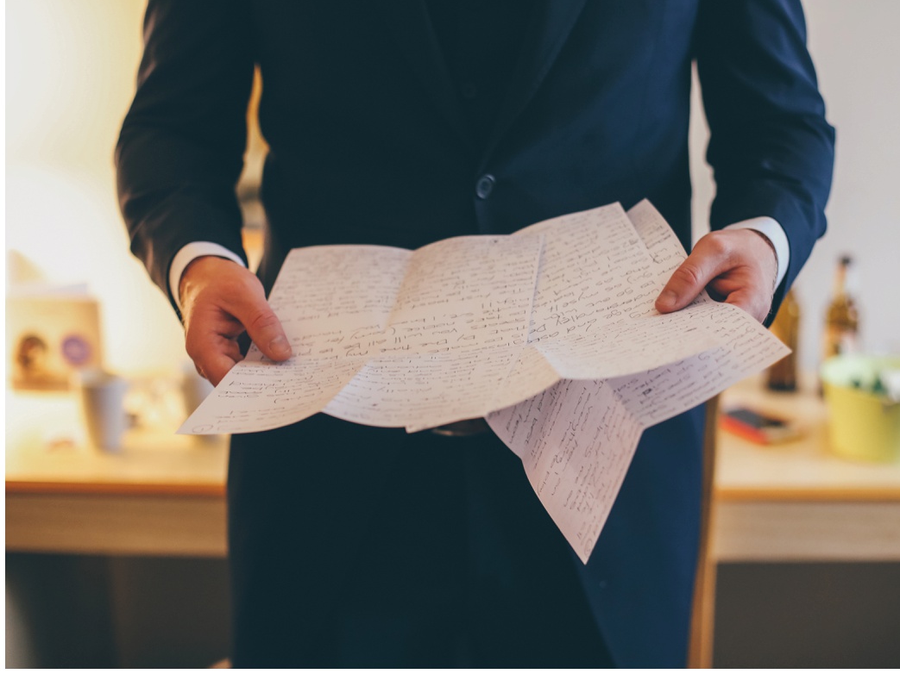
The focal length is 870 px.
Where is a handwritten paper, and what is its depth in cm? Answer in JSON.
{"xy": [503, 349], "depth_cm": 66.2}
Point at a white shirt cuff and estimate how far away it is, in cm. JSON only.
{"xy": [193, 255], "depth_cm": 76.7}
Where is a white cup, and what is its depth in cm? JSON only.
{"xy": [103, 407], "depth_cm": 122.9}
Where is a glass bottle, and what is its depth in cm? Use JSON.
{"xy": [842, 313], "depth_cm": 148.0}
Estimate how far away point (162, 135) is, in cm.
84.7
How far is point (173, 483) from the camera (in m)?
1.165
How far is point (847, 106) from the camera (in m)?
1.512
